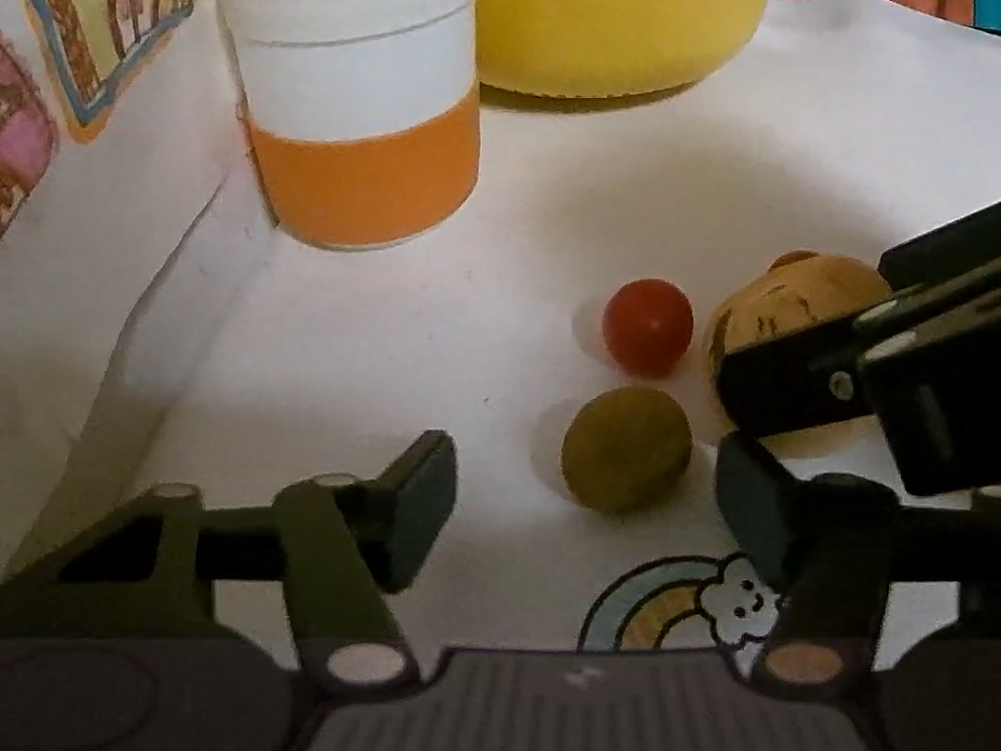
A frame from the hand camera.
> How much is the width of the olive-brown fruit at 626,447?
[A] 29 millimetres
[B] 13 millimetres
[A] 29 millimetres
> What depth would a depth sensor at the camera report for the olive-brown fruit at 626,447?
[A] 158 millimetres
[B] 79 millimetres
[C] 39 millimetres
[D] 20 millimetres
[A] 158 millimetres
